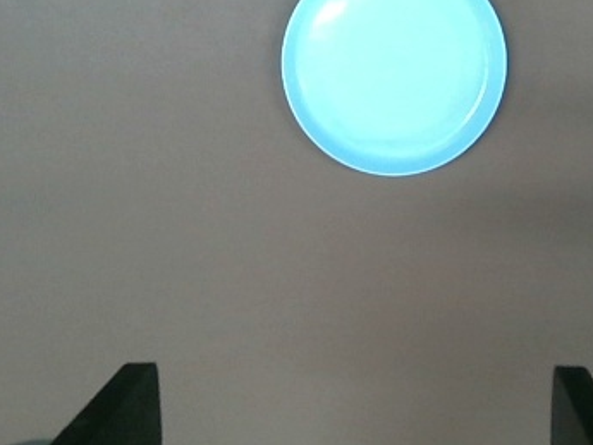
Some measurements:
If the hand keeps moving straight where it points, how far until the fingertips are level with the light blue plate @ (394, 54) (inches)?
16.2 inches
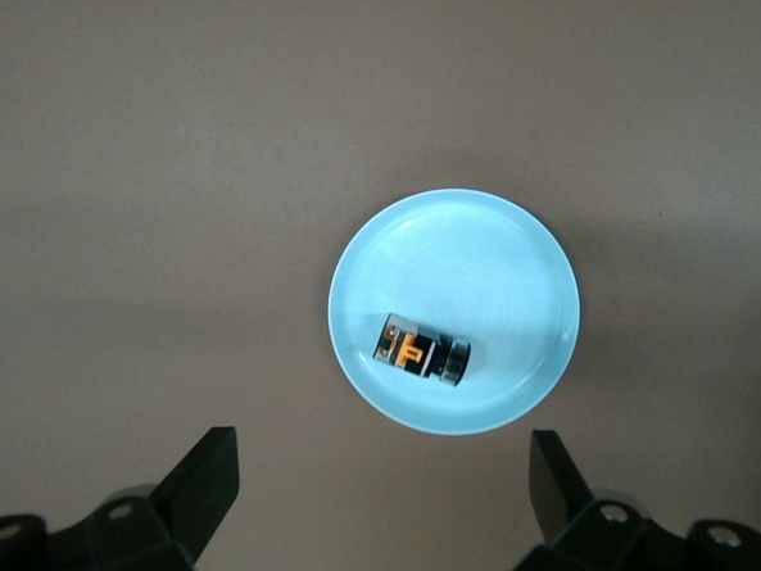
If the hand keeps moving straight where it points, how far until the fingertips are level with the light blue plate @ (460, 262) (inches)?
8.6 inches
